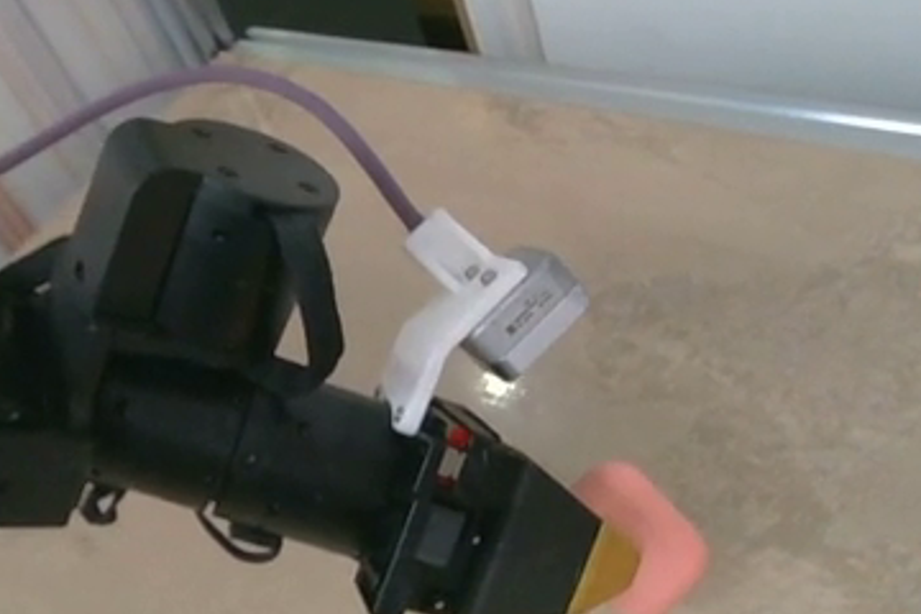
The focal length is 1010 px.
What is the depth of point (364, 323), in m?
0.601
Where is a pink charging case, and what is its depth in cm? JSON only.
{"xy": [658, 548], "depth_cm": 36.8}
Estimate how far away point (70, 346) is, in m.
0.303
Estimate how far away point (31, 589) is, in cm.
55.6
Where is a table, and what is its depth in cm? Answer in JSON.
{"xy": [837, 367], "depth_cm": 46.4}
